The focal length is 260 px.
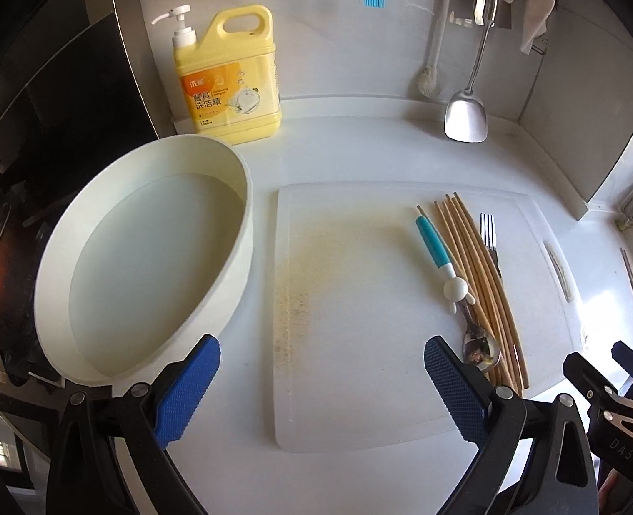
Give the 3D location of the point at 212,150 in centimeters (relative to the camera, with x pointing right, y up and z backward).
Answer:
(-11.6, 12.0, -25.2)

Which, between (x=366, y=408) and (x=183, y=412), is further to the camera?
(x=366, y=408)

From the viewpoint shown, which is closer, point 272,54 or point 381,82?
point 272,54

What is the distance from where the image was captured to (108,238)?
246 mm

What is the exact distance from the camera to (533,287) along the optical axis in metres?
0.213

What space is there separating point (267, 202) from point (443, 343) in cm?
24.8

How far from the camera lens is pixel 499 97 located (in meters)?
0.359

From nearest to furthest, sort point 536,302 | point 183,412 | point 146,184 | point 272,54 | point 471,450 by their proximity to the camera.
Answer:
point 183,412 → point 471,450 → point 536,302 → point 272,54 → point 146,184

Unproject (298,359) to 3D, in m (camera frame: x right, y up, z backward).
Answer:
(-0.015, -0.080, -0.191)

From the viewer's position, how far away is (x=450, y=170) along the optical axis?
326mm

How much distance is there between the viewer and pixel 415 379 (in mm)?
177

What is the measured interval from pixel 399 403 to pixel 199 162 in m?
0.330

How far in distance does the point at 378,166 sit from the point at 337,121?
138mm

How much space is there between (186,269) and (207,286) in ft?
0.104

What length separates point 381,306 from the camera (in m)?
0.211

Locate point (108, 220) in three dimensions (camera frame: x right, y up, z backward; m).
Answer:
(-0.286, 0.053, -0.263)

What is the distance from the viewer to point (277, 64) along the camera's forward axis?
324 millimetres

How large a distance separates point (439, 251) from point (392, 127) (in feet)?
0.919

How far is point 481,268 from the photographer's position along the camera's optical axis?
0.699ft

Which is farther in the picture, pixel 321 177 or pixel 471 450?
pixel 321 177

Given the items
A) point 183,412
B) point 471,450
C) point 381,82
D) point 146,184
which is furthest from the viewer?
point 381,82

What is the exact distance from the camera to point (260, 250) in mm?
256

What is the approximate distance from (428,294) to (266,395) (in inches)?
6.50
